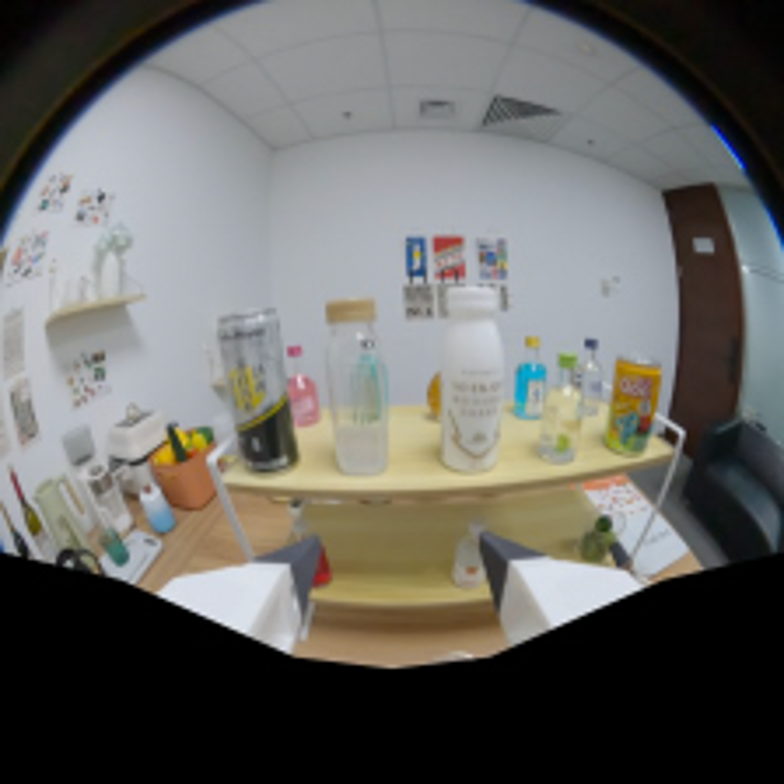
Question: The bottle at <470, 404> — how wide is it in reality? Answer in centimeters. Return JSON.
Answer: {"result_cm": 4.6}

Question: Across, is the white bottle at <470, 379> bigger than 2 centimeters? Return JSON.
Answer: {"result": true}

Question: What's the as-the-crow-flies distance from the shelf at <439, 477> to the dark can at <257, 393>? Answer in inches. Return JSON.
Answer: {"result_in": 6.5}

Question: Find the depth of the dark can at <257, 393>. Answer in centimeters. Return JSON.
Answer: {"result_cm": 23.1}

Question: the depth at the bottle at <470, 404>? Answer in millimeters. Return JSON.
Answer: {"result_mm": 228}

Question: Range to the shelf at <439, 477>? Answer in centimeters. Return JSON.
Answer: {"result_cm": 24.5}

